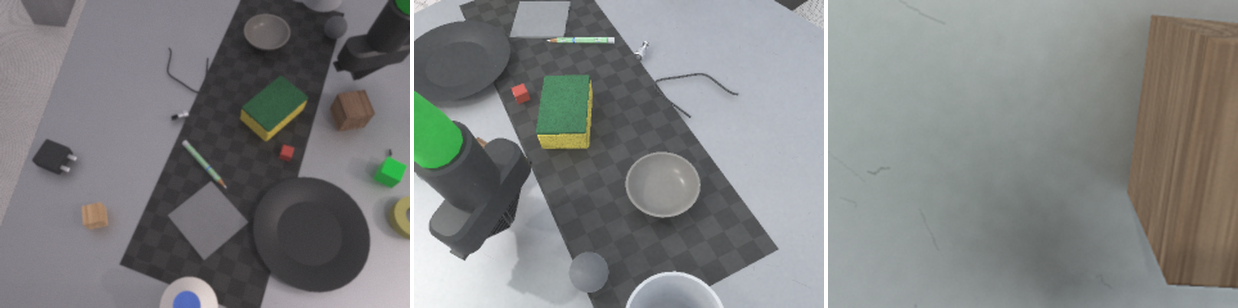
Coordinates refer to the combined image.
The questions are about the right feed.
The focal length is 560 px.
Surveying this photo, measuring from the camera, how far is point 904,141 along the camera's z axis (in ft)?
0.491

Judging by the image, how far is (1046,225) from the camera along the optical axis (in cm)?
15.8

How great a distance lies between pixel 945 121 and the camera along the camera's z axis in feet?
0.485

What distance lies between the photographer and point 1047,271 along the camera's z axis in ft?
0.533

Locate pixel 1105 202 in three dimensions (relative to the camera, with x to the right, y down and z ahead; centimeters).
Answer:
(2.0, 1.3, 15.6)

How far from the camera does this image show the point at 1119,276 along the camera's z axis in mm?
163

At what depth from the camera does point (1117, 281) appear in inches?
6.45

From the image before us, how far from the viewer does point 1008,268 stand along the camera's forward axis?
0.162 metres

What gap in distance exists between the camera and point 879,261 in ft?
0.528

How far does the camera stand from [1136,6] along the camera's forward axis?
138 millimetres
